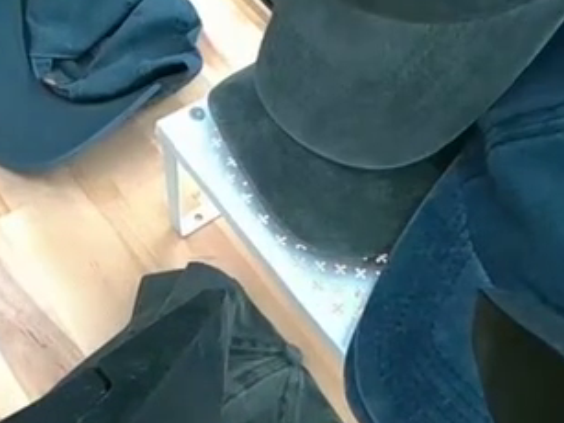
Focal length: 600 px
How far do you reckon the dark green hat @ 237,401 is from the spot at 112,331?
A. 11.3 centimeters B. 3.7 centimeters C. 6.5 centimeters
A
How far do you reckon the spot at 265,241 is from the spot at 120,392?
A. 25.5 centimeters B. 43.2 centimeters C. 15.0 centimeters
A
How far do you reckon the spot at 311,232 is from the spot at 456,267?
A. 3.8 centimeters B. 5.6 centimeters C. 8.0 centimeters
C
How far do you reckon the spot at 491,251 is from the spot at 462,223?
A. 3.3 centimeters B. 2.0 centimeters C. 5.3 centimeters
B
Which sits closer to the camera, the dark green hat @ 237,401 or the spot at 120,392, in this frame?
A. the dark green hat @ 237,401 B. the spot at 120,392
B
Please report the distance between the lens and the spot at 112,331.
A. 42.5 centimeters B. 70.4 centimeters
A
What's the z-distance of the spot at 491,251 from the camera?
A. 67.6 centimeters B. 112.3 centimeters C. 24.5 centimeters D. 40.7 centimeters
C
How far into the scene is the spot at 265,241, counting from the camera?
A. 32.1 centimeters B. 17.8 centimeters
A
